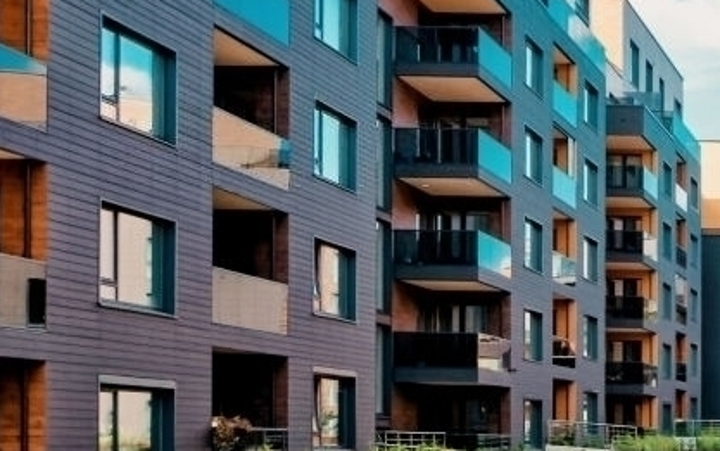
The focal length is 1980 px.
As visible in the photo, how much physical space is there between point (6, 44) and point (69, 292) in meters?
3.76

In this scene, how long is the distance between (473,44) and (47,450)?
2823 cm

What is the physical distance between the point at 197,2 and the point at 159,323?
225 inches

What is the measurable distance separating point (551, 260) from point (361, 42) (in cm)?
2227

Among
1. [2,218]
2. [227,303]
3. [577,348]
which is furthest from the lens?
[577,348]

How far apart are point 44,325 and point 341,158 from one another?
1542 cm

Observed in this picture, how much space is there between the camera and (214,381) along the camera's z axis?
3895 cm

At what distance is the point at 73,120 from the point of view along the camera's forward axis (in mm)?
29073

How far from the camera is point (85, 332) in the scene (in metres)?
29.6

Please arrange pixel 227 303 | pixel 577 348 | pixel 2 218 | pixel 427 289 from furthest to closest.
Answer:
pixel 577 348, pixel 427 289, pixel 227 303, pixel 2 218

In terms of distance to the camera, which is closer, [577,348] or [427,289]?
[427,289]

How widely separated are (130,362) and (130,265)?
62.8 inches

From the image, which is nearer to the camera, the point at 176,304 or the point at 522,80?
the point at 176,304

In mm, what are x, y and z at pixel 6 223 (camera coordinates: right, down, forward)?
(-5090, -22, 28376)

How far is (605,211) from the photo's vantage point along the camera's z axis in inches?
3077

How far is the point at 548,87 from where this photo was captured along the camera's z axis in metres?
63.1

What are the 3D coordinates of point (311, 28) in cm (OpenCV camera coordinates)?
(-98, -398, 3994)

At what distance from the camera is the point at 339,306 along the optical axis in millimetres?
42828

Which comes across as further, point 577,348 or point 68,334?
point 577,348

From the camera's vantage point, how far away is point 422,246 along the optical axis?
5368 cm

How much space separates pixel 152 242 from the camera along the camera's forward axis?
108 ft

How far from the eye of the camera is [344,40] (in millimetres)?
42908

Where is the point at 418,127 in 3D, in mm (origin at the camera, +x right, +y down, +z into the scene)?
(1621, -2722, 54812)
